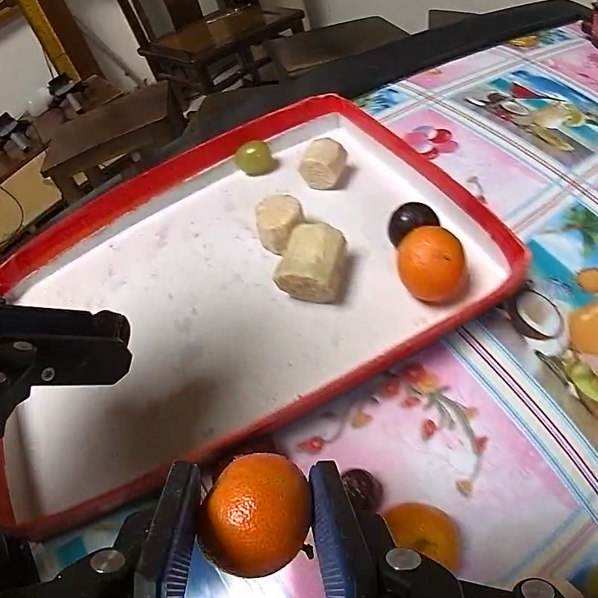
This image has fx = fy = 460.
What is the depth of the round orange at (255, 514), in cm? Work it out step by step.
Actual size ≈ 2.6 cm
Edges: (211, 490), (304, 542)
Size in pixels = √((304 - 211)² + (542 - 490)²) = 107 px
Depth = focal length × actual size / size in pixels = 460 × 2.6 / 107 = 11.2 cm
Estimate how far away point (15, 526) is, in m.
0.19
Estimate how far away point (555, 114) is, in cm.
27.8
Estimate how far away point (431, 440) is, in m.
0.19
